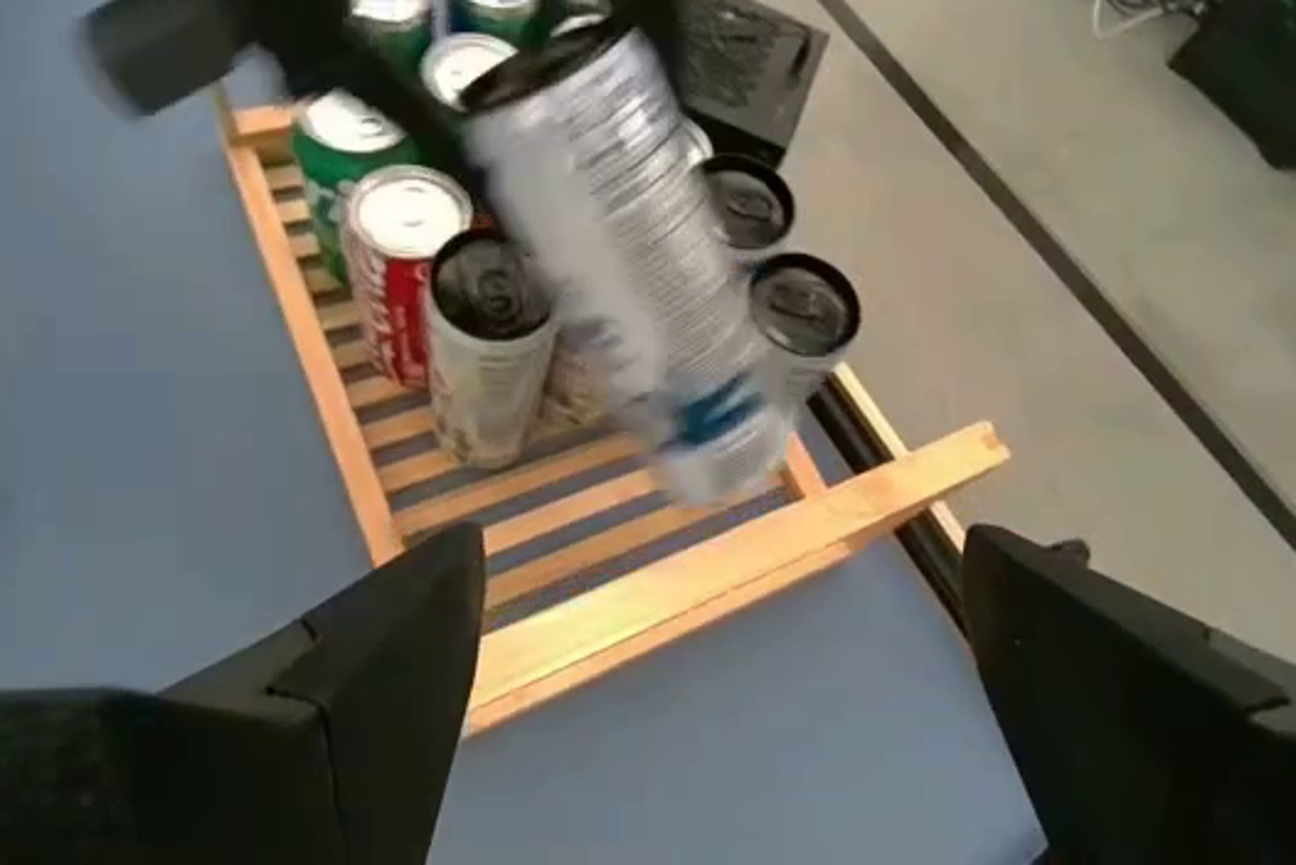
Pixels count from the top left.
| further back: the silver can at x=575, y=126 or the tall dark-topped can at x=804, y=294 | the tall dark-topped can |
